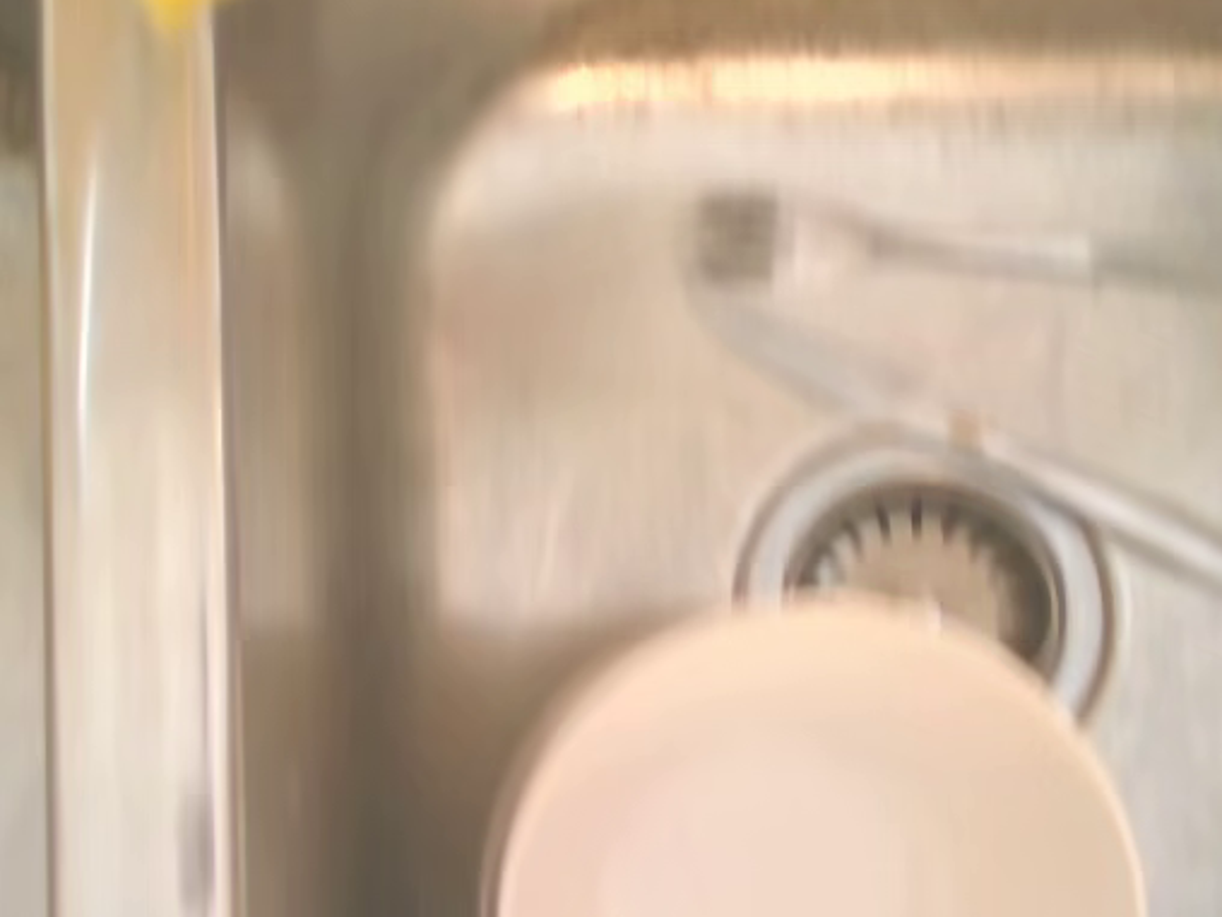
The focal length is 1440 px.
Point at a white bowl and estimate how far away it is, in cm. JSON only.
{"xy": [811, 814], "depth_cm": 38.3}
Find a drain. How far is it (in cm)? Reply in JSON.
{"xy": [908, 521], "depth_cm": 45.8}
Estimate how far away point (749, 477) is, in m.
0.454
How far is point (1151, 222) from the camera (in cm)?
47.0
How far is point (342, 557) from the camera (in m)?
0.435
